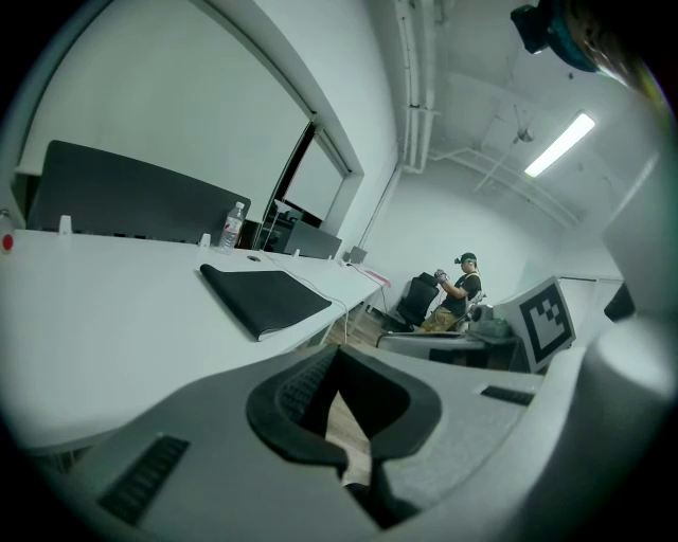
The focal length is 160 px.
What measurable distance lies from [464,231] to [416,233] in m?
0.938

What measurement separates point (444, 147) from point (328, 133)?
2.747 meters

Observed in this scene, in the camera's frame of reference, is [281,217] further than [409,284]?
No

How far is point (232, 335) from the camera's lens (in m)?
0.273

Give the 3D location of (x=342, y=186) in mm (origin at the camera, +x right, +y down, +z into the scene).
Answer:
(48, -936, 1707)

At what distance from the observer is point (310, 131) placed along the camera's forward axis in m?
0.999

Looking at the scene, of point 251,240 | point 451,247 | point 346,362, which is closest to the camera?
point 346,362

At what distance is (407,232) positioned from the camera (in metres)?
2.850

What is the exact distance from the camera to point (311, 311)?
50.3 centimetres

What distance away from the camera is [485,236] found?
2.386 m

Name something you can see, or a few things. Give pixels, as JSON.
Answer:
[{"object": "person", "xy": [459, 290]}, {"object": "ceiling strip light", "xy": [557, 145]}]

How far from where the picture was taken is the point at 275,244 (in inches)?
49.79

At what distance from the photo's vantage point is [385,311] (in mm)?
3000

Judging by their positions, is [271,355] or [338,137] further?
[338,137]

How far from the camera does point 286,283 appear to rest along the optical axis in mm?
626

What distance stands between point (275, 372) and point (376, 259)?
3077 mm

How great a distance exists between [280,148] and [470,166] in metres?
3.513

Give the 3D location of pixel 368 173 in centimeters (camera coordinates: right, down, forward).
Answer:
(34.5, -111.9, 169.0)
